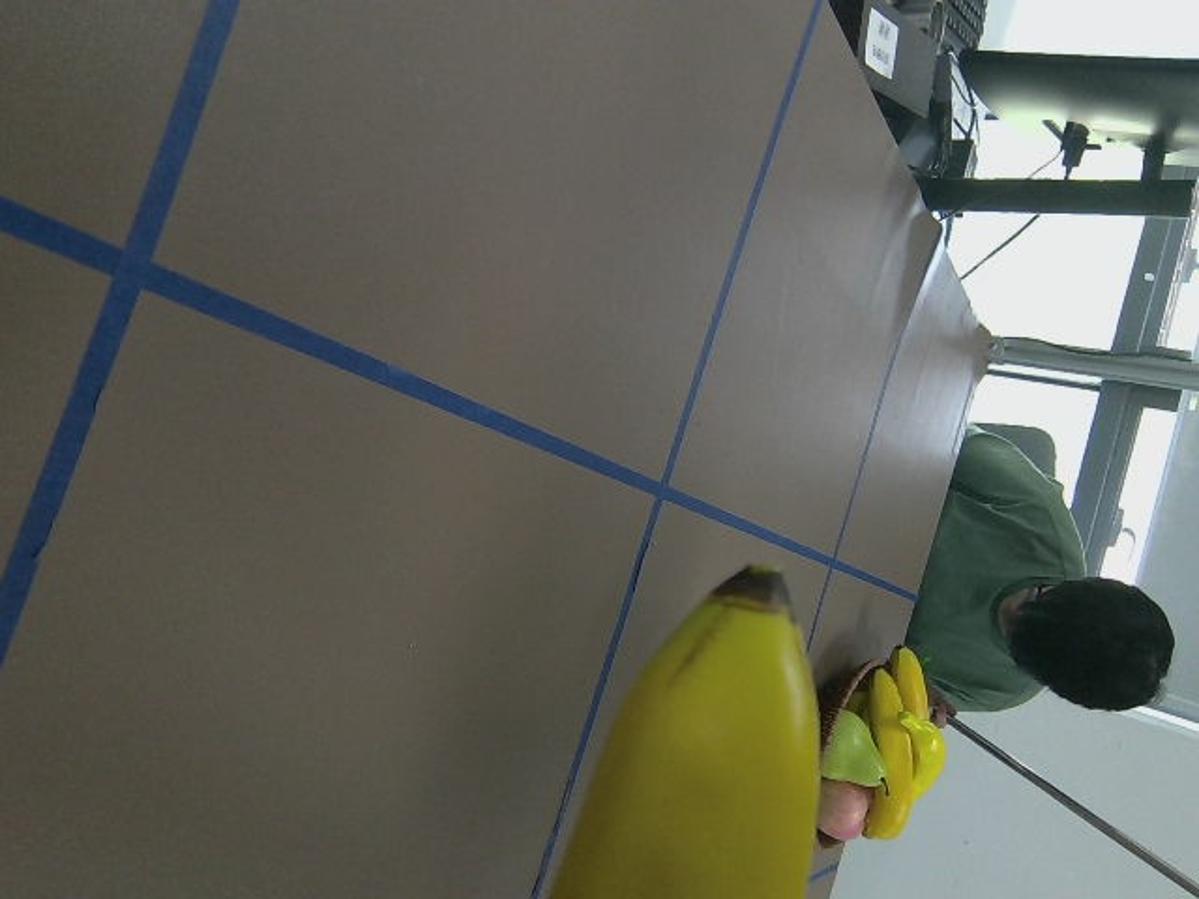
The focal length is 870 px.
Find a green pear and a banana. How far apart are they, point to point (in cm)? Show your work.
Green pear: pixel (851, 757), depth ≈ 94.6 cm
Banana: pixel (888, 813), depth ≈ 95.8 cm
Offset in the image plane ≈ 8.0 cm
Depth offset = 95.8 − 94.6 = 1.2 cm
Distance = √(offset in the image plane² + depth offset²) = √(8.0² + 1.2²) = 8.1 cm
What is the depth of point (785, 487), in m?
0.801
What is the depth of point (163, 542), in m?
0.332
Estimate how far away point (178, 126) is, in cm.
30.4
